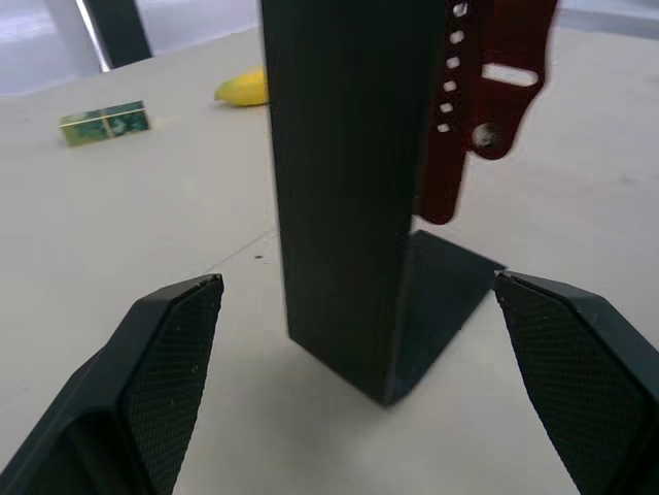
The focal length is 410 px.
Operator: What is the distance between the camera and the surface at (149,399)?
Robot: 63 millimeters
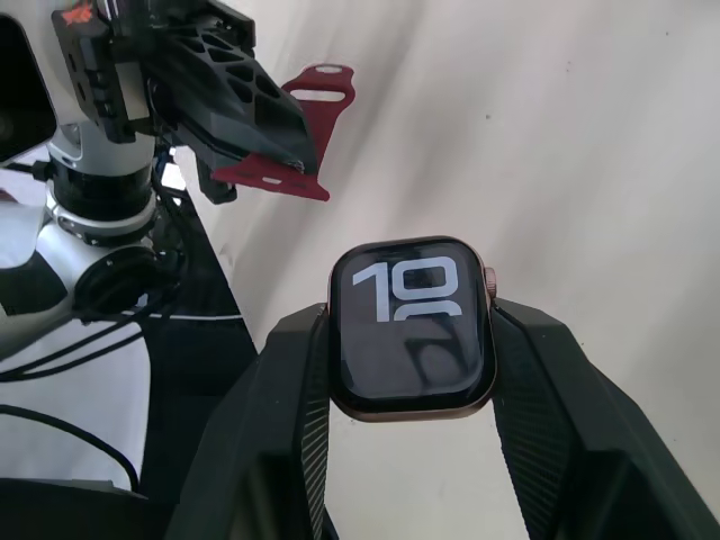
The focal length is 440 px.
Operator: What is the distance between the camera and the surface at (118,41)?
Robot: 136 millimeters
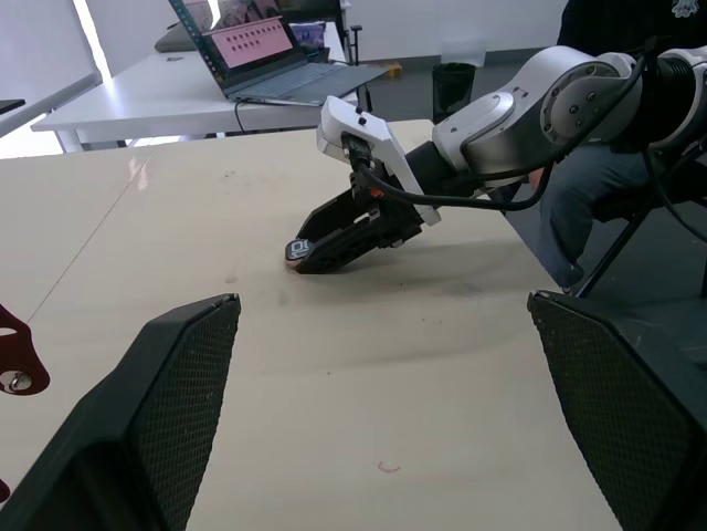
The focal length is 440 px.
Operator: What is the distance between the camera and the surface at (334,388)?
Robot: 256 millimeters
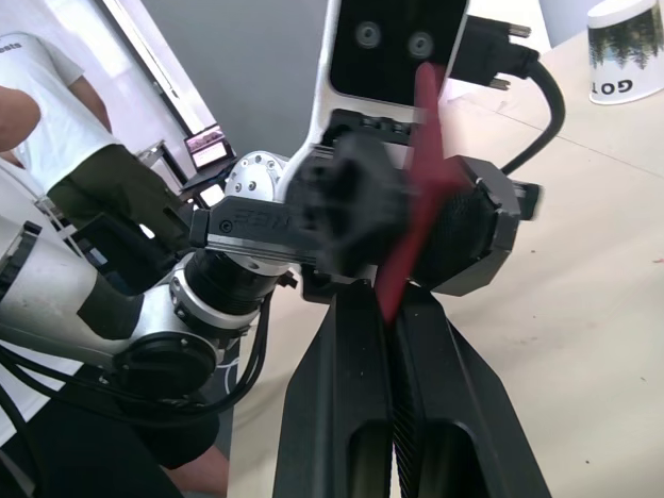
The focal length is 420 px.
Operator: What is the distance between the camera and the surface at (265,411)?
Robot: 334 millimeters
